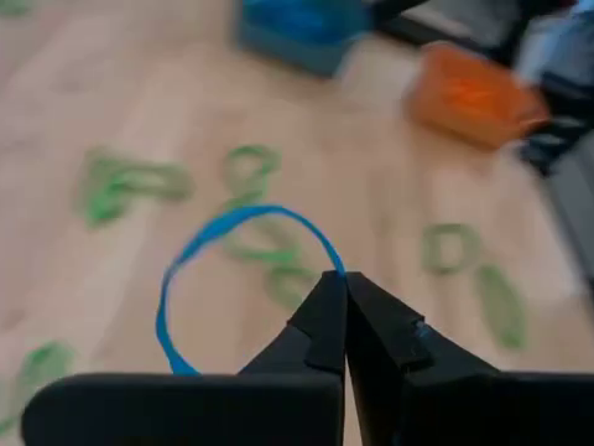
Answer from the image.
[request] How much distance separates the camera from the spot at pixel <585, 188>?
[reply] About 219.8 centimeters.
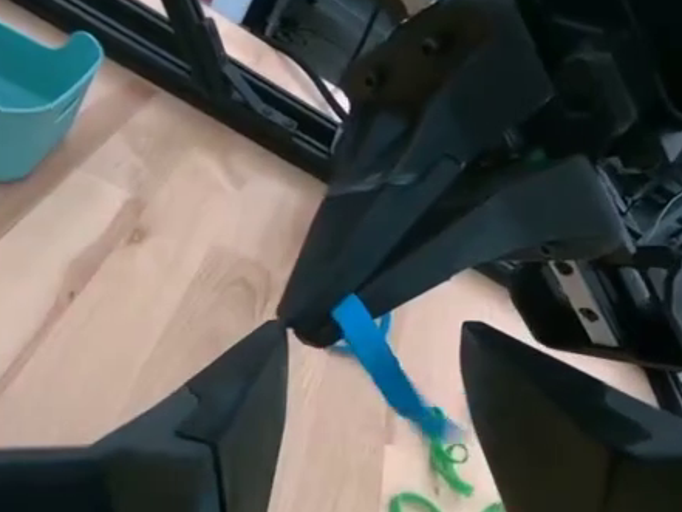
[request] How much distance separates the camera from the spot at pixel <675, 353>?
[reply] About 15.1 centimeters.
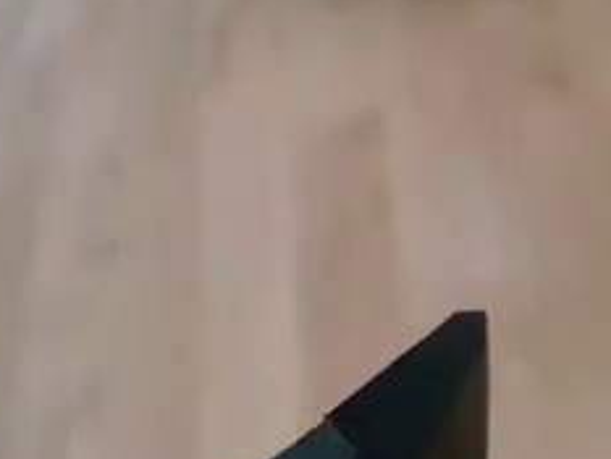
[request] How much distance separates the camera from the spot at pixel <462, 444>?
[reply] About 8.0 centimeters.
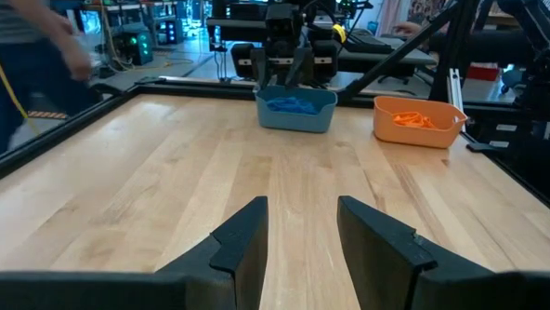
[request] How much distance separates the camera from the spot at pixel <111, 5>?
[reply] About 399.3 centimeters.
